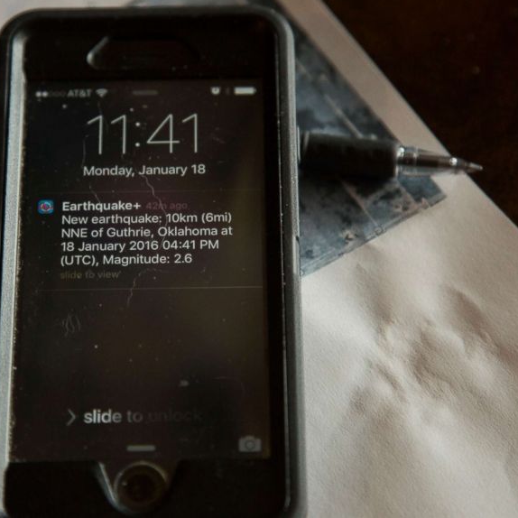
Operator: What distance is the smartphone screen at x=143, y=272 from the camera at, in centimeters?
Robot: 24.7
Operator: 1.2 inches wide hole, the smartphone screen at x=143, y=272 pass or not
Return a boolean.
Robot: false
